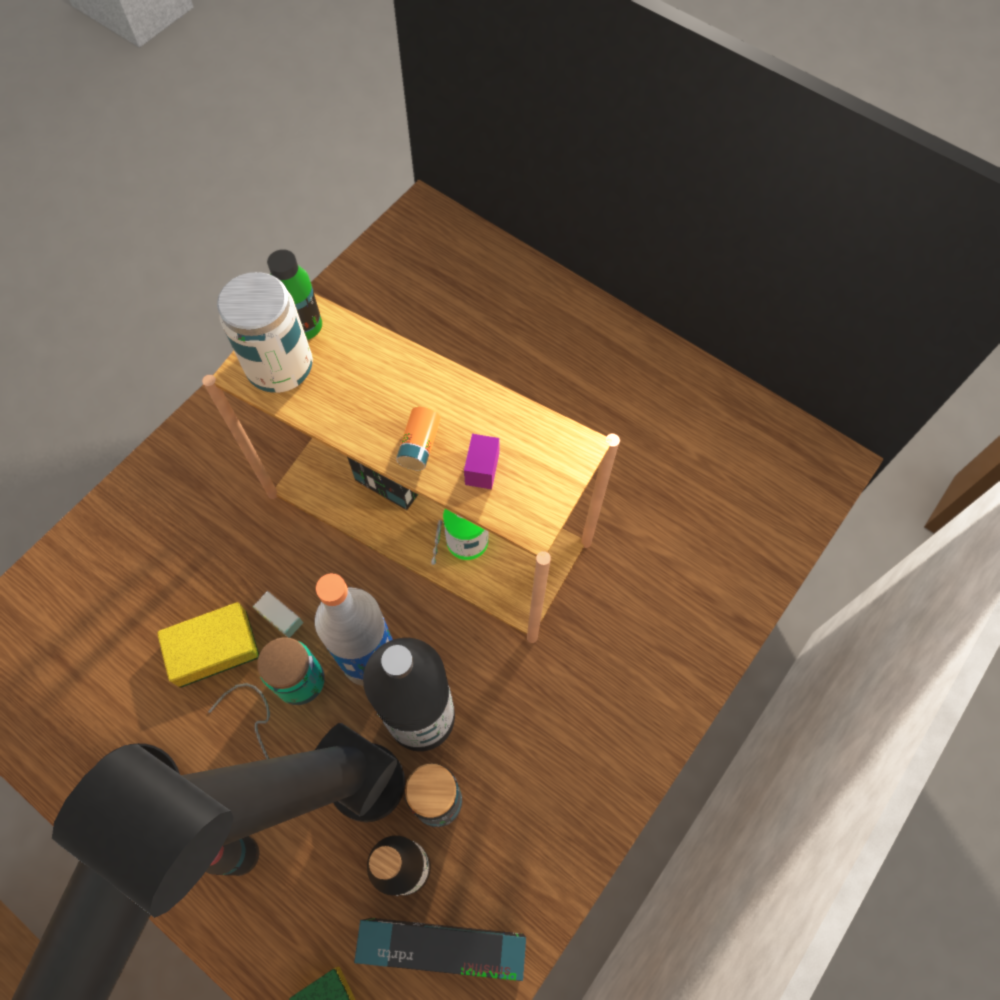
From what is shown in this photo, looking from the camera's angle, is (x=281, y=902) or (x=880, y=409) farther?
(x=880, y=409)

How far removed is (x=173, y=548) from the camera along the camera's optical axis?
4.056ft

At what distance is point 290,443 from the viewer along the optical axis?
1.306 metres

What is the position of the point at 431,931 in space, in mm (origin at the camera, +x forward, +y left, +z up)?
(957, 75, -475)

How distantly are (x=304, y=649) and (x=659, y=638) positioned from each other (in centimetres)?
47.2

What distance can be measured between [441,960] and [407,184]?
81.02 inches

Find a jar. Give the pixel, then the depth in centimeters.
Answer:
(265, 331), 87.8 centimeters

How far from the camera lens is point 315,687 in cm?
111.9

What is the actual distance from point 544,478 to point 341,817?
511 mm

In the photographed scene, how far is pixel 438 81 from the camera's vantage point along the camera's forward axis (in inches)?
50.80

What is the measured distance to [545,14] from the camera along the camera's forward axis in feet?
3.511

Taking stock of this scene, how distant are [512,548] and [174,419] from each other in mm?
555

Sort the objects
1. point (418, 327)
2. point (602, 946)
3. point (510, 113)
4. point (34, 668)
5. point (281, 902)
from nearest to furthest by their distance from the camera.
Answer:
point (281, 902), point (34, 668), point (510, 113), point (418, 327), point (602, 946)

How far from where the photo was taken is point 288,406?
97.3cm

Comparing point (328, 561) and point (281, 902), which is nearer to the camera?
point (281, 902)

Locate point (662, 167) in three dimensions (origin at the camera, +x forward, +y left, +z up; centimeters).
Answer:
(113.9, -21.3, 43.5)

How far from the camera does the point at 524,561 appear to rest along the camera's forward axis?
48.11 inches

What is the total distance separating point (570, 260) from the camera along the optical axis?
4.654ft
